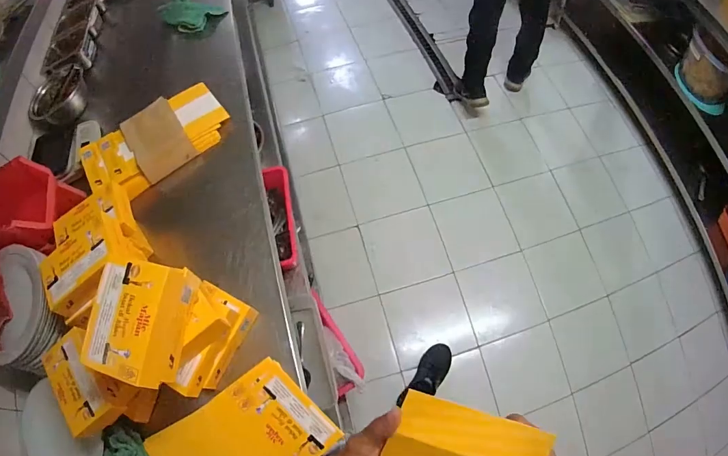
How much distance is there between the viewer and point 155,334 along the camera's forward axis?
0.454 meters

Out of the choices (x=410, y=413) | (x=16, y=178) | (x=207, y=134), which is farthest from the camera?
(x=207, y=134)

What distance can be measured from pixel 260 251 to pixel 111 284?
0.312m

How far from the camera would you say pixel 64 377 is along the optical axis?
51.2 cm

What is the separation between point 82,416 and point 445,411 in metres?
0.540

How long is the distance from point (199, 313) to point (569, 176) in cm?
169.8

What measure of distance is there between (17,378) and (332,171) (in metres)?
1.418

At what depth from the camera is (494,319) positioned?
58.97 inches

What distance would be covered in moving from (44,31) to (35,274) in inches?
40.02

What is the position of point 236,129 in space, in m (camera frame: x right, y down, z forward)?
(-0.269, -0.213, 0.856)

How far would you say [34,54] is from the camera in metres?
0.947

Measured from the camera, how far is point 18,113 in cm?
84.1

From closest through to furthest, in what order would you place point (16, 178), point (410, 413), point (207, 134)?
point (410, 413) → point (16, 178) → point (207, 134)

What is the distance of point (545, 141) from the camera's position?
1853 mm

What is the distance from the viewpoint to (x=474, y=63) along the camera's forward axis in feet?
5.464

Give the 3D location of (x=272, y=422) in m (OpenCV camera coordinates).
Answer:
(-0.137, 0.301, 0.590)

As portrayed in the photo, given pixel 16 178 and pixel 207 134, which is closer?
pixel 16 178

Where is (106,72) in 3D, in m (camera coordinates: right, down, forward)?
(-0.855, -0.540, 1.158)

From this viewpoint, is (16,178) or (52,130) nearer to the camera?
(16,178)

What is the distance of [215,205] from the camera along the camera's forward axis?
2.646ft

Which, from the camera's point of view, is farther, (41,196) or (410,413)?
(41,196)

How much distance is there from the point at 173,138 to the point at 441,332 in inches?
43.25

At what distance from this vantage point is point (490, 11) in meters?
1.509
